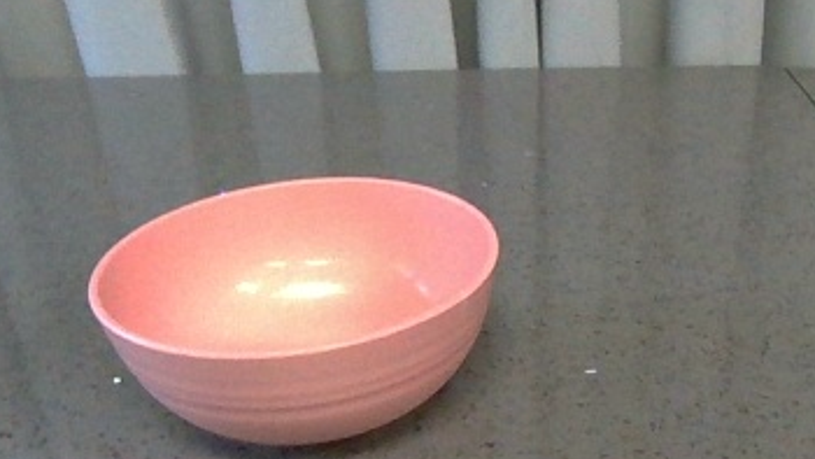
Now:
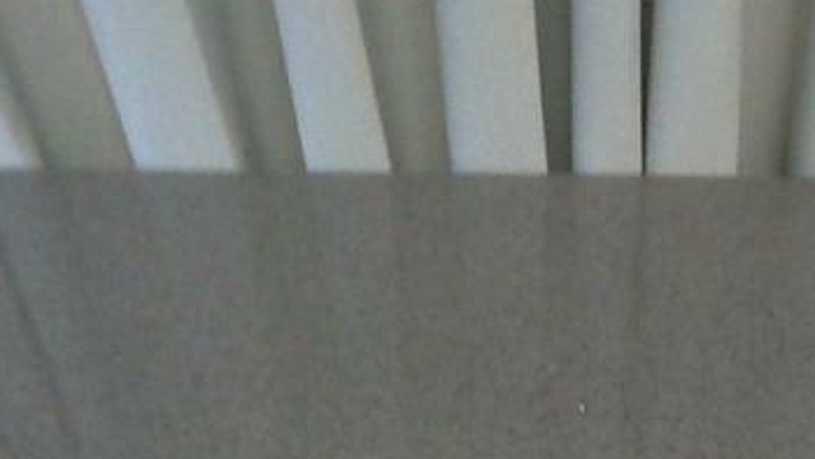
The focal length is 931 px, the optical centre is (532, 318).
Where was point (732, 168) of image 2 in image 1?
[616, 61]
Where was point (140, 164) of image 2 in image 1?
[91, 72]
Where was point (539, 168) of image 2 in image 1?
[450, 66]
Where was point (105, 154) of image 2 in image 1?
[58, 66]
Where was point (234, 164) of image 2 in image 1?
[178, 70]
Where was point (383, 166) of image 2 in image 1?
[313, 68]
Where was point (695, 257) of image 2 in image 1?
[584, 112]
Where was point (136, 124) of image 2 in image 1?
[89, 38]
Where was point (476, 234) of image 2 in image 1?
[397, 106]
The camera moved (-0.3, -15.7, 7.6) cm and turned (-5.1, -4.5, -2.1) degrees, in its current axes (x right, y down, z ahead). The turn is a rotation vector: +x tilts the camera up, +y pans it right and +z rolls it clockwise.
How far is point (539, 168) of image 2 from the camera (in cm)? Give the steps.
Same point in image 1: (450, 66)
Lens distortion: small
Without the rotation = (450, 66) rotated by (5.1, 4.5, 2.1) degrees = (533, -26)
Parallax in y = -26 − 168 = -194 px
Pixels from centre = -26 − 318 = -344 px
Depth = (focal length × move down − pixels from centre × move ahead) / parallax = (931 × (-15.7) − (-344) × 7.6) / (-194) = (-14616.7 − (-2614.4)) / (-194) = -12002.3 / (-194) = 61.9 cm
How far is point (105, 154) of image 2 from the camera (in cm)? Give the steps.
Same point in image 1: (58, 66)
Lens distortion: small
Without the rotation = (58, 66) rotated by (5.1, 4.5, 2.1) degrees = (145, -30)
Parallax in y = -30 − 154 = -184 px
Pixels from centre = -30 − 318 = -348 px
Depth = (focal length × move down − pixels from centre × move ahead) / parallax = (931 × (-15.7) − (-348) × 7.6) / (-184) = (-14616.7 − (-2644.8)) / (-184) = -11971.9 / (-184) = 65.1 cm
